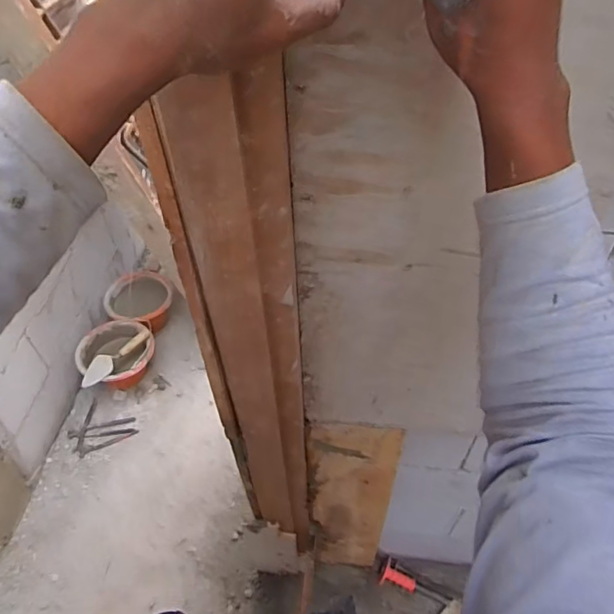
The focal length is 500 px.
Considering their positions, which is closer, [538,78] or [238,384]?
[538,78]

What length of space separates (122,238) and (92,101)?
194.7cm

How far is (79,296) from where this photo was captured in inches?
68.88

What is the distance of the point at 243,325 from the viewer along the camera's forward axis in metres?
0.620

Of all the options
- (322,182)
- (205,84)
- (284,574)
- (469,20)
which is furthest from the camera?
(284,574)

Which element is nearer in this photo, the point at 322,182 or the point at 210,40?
the point at 210,40

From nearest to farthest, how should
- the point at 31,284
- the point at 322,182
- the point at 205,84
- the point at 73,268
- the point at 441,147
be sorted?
the point at 31,284
the point at 205,84
the point at 441,147
the point at 322,182
the point at 73,268

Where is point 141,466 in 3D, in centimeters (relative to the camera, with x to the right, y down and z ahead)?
(-53.7, 51.9, 162.8)

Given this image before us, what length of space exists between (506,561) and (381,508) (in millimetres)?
833

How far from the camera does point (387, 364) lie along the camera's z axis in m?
0.726

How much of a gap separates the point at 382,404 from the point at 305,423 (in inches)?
5.76

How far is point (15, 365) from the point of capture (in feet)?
4.670

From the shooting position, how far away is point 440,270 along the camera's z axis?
0.562 metres

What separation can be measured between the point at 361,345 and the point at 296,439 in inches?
10.62

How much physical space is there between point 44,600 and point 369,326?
1347 mm

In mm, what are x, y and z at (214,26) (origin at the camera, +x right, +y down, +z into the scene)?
(-50, -151, 270)

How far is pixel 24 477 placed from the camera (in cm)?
151.9

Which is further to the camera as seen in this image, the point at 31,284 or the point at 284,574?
the point at 284,574

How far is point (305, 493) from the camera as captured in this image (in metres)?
1.031

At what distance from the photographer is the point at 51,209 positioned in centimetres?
29.4

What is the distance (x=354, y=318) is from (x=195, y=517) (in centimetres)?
114.6

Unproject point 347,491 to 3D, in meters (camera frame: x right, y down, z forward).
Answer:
(0.085, 0.386, 1.045)

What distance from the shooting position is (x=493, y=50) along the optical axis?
10.34 inches
